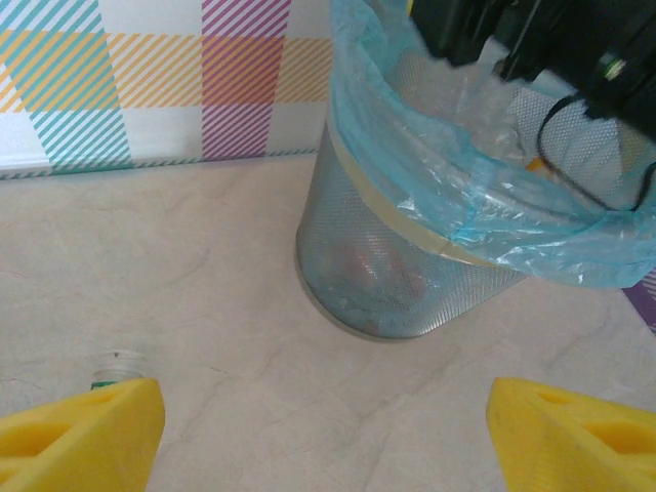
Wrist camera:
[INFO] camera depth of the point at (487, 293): 14 inches
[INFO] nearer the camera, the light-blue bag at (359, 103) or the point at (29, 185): the light-blue bag at (359, 103)
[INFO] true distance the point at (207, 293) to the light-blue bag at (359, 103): 11 inches
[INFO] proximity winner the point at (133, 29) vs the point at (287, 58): the point at (133, 29)
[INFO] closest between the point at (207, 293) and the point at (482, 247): the point at (482, 247)
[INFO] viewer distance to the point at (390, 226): 11 inches
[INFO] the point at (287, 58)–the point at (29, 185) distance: 13 inches
